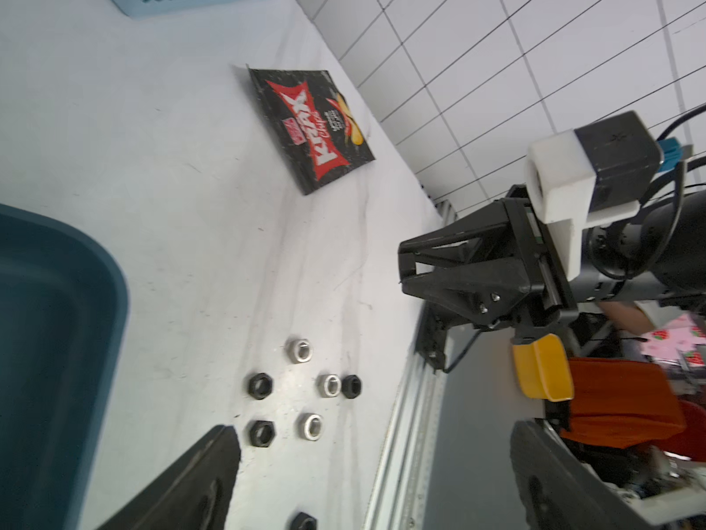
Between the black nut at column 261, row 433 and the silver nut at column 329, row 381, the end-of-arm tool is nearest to the black nut.
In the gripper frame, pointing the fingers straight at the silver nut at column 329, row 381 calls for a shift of 4.2 cm to the left and 18.5 cm down.
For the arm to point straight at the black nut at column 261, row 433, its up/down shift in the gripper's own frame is 17.2 cm down.
